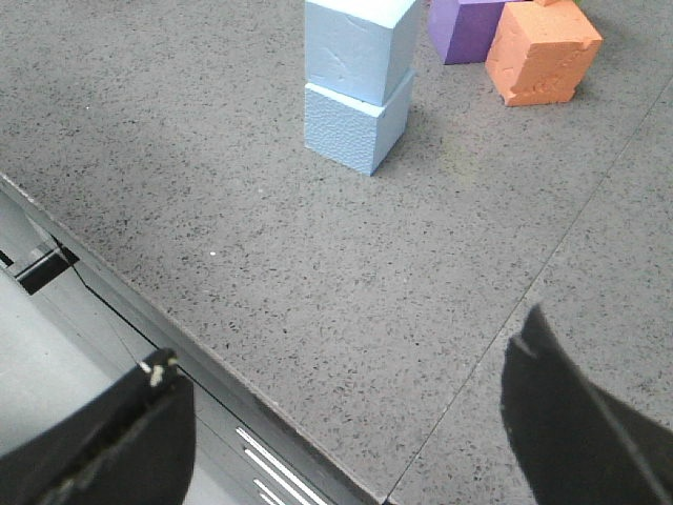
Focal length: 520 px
How much does the wrist need to advance for the fingertips to be even with the purple cube? Answer in m.
Approx. 0.392 metres.
In the photo, does the purple cube appear to the left of the hand? (Y/N)
N.
